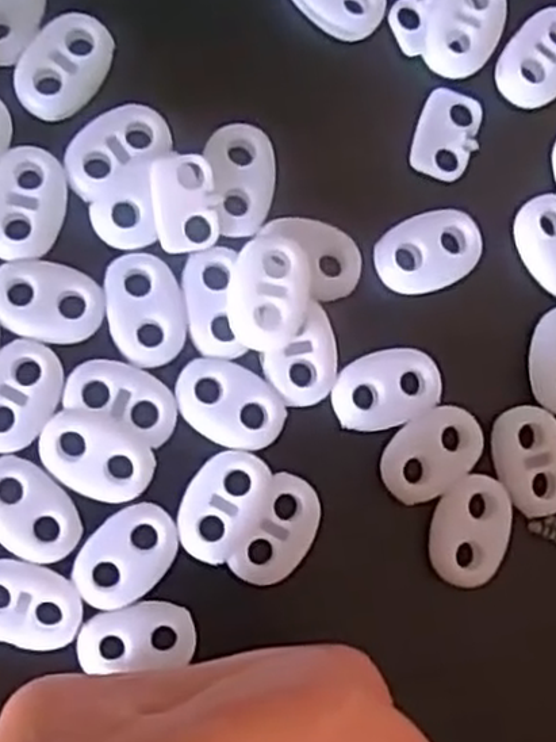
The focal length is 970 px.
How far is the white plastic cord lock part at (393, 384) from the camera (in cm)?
19.5
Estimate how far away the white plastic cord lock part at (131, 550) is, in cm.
18.6
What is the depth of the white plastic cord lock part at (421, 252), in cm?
19.9
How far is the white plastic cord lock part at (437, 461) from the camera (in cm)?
19.4
